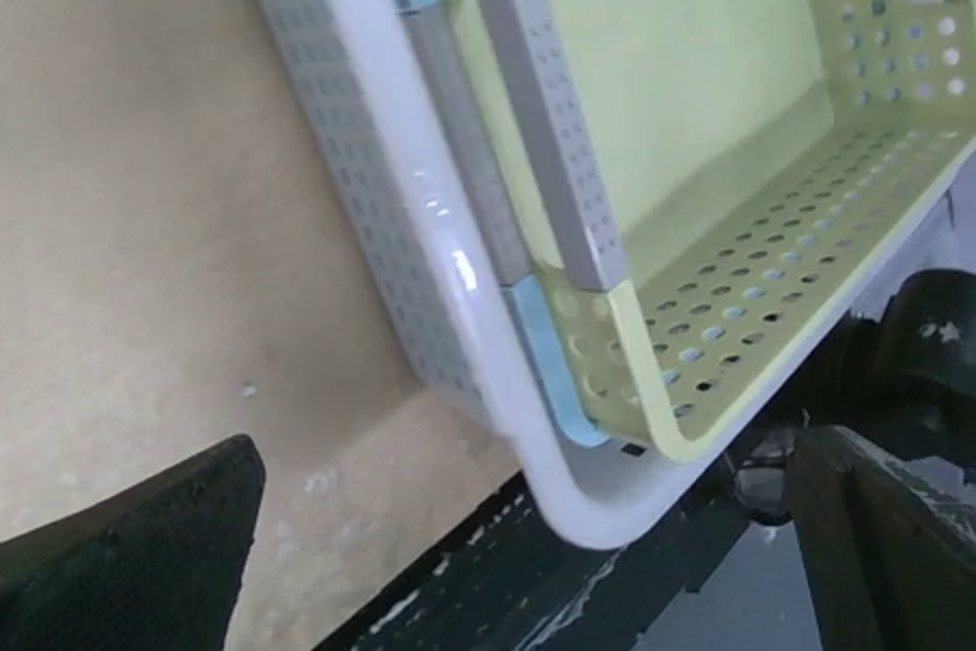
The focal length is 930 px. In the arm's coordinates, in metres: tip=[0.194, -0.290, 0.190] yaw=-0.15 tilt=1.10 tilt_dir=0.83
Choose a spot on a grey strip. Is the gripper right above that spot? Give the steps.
Grey strip: at (520, 24)
Spot straight below the gripper: (100, 375)
Error right in the picture ~ 0.047 m
Error up in the picture ~ 0.089 m
Picture right, in the arm's axes = (cos(yaw), sin(yaw)) = (cos(-0.15), sin(-0.15)) = (0.989, -0.149)
Picture up, in the arm's axes = (-sin(yaw), cos(yaw)) = (0.149, 0.989)
Move = error right * picture right + error up * picture up = 0.047 * (0.989, -0.149) + 0.089 * (0.149, 0.989) = (0.060, 0.081) m
Target = tip + move = (0.194, -0.290) + (0.060, 0.081) = (0.254, -0.209) m
Length of the move = sqrt(0.060**2 + 0.081**2) = 0.101 m
Lined up (within 0.02 m)? 0.101 >= 0.02, so no
